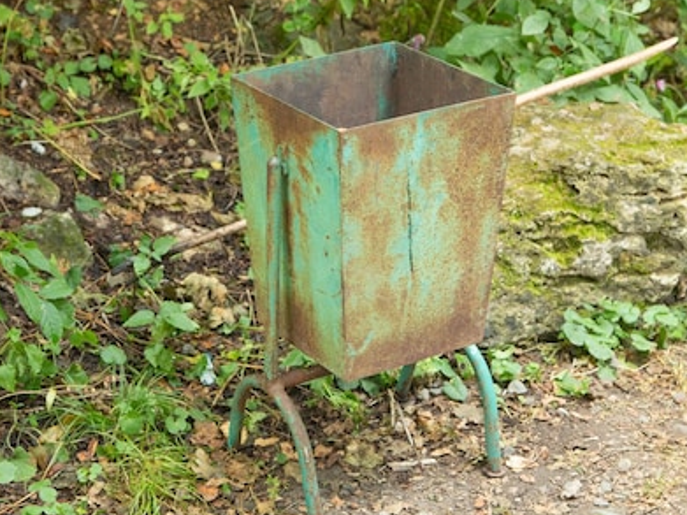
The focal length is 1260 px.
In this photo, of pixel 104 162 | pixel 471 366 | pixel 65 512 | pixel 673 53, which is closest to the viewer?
pixel 65 512

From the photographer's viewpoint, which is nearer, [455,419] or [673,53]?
[455,419]

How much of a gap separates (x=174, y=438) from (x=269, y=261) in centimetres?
74

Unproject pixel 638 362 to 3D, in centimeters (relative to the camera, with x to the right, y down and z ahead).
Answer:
(98, 35, 426)

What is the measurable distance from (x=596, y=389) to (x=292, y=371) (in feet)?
3.65

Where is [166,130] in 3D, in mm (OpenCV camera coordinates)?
(-696, -496, 4932)

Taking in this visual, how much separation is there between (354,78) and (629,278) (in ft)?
4.45

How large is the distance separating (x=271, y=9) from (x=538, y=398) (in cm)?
212

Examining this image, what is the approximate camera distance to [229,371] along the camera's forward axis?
4.00 metres

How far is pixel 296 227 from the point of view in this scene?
10.6 feet

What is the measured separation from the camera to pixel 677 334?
14.2 feet

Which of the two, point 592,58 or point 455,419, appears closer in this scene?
point 455,419

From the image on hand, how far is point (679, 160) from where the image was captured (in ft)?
14.5

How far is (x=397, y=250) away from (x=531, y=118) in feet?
5.29

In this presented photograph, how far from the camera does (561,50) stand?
5.05 meters

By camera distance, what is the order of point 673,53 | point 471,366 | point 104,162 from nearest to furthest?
point 471,366, point 104,162, point 673,53

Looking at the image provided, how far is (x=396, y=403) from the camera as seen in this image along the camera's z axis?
13.1 ft

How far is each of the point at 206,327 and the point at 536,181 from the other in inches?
48.5

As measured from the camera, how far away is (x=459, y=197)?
3.24 metres

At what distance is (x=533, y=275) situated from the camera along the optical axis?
167 inches

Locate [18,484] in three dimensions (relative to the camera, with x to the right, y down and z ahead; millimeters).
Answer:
(-906, 632, 3490)

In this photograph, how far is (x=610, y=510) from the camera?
3.59 metres

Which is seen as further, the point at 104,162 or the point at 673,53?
the point at 673,53
